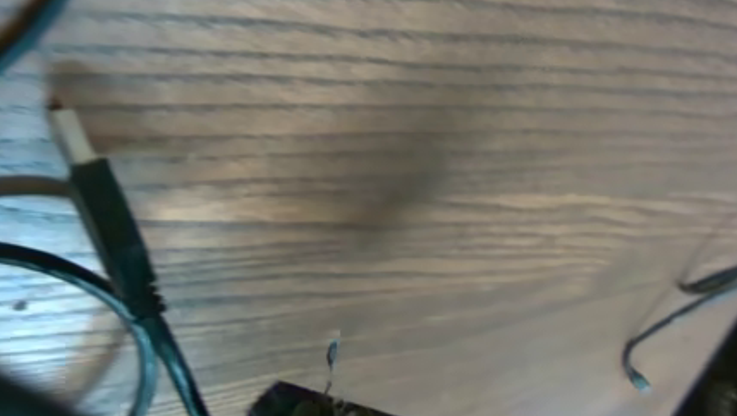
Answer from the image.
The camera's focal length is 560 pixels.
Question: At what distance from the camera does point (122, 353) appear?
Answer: Around 17.2 centimeters.

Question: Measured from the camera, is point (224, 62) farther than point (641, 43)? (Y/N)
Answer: N.

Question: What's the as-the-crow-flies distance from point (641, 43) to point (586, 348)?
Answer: Around 24.3 centimeters.

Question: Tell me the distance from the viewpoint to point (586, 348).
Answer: Around 39.6 centimeters.

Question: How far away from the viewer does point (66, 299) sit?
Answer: Around 15.0 centimeters.

